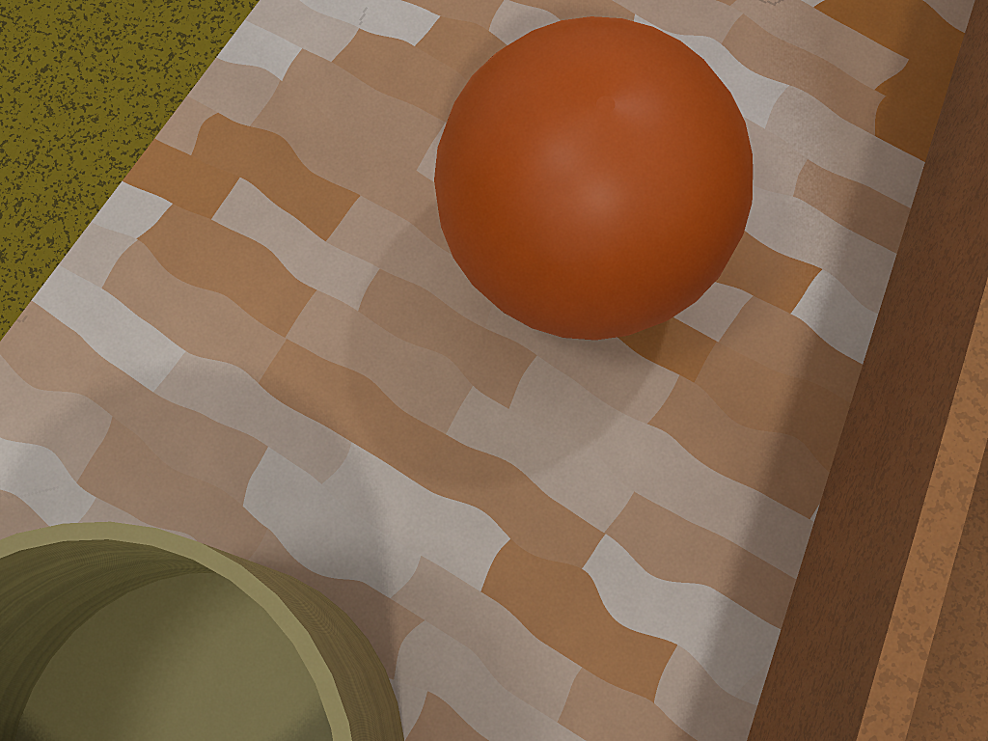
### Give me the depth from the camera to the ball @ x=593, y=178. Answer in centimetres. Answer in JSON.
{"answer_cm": 20.8}

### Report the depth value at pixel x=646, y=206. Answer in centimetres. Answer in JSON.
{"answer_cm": 21.0}

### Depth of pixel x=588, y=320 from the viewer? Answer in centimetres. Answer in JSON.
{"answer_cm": 22.8}

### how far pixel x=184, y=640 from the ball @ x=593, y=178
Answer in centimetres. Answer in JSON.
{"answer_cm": 14.1}

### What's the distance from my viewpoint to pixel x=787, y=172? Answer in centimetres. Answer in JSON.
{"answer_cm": 28.1}

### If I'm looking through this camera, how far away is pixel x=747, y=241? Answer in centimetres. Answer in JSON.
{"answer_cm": 27.6}

